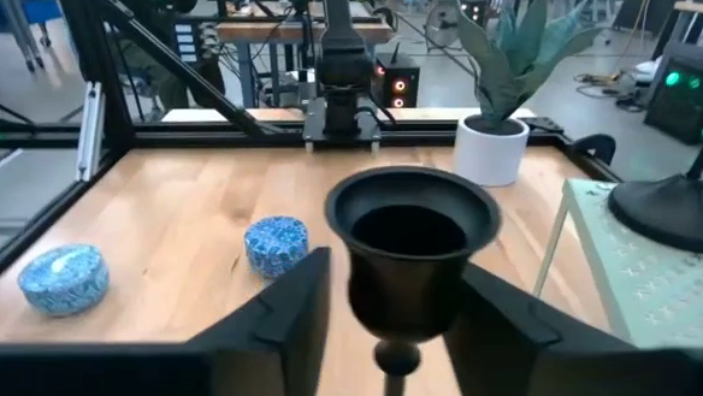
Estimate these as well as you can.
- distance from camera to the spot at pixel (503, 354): 67 millimetres
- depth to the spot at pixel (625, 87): 3683 millimetres
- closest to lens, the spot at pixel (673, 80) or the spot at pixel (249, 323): the spot at pixel (249, 323)
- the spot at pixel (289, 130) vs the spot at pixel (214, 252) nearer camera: the spot at pixel (214, 252)
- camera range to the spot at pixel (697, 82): 2669 millimetres
